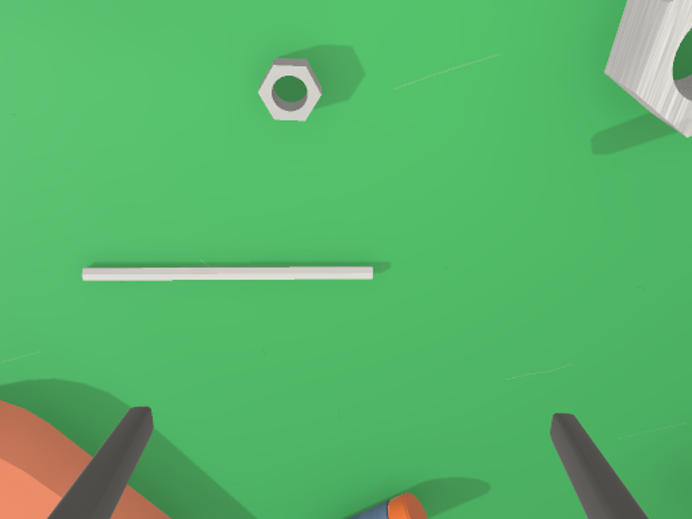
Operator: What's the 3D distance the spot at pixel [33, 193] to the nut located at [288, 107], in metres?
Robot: 0.074 m
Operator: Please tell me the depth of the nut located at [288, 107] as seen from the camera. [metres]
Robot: 0.138 m
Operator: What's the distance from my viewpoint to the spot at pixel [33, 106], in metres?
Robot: 0.139 m
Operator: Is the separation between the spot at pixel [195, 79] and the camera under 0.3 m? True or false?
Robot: True
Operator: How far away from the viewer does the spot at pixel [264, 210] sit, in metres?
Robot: 0.157 m
